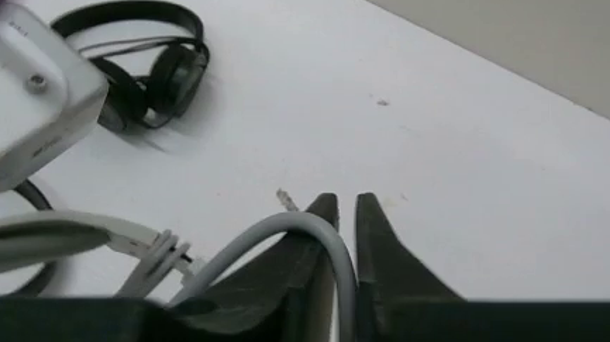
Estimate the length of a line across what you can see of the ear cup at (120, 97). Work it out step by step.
Physical size ~ 5.9 cm
Edges: (117, 65), (125, 131)
Size in the image = sqrt((125 - 117)**2 + (131 - 65)**2) = 66 px
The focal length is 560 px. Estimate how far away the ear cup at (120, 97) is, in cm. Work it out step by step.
Distance from the camera = focal length * physical size / size in the image = 560 * 5.9 / 66 = 50.1 cm
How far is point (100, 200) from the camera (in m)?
0.476
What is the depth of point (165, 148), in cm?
52.1
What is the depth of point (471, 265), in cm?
52.6
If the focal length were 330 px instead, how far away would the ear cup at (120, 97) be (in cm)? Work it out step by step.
Distance from the camera = focal length * physical size / size in the image = 330 * 5.9 / 66 = 29.5 cm
